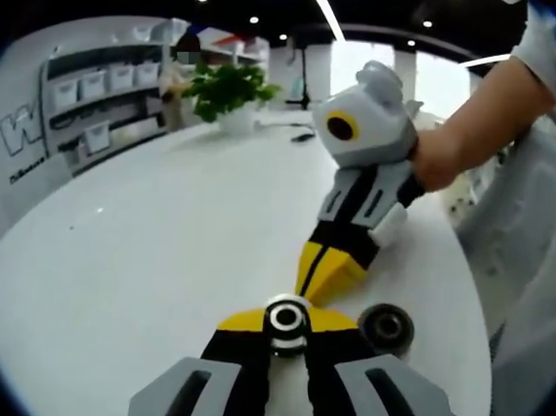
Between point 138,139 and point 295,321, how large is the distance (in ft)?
8.455

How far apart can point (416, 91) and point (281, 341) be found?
5458 mm

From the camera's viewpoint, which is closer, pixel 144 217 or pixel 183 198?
pixel 144 217

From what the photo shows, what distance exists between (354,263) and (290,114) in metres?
1.342

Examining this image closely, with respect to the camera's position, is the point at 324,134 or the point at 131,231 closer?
the point at 324,134

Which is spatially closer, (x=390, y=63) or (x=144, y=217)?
(x=144, y=217)

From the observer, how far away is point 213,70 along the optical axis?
632 millimetres

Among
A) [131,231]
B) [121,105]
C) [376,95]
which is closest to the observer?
[376,95]

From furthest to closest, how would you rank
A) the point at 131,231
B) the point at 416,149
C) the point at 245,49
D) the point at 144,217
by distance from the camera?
the point at 245,49, the point at 144,217, the point at 131,231, the point at 416,149

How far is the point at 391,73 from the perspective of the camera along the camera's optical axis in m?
0.121

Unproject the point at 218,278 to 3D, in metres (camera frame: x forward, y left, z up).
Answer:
(0.169, 0.053, -0.062)

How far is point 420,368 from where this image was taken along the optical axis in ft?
0.269

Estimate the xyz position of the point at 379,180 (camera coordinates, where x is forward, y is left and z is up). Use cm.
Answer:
(14.9, -8.0, 2.2)

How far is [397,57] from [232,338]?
559.9 centimetres

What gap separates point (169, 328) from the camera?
12.3 cm

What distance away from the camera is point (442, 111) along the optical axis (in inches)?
132.04

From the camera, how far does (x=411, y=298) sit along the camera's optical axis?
13.5 centimetres

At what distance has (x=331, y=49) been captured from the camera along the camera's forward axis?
150.25 inches

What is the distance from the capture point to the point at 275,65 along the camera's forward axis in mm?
4242

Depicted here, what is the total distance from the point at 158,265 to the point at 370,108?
0.774 ft

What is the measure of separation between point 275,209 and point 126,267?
0.638 feet

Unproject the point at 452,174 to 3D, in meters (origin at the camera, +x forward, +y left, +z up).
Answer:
(0.155, -0.178, 0.037)

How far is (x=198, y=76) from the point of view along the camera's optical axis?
2.077 feet
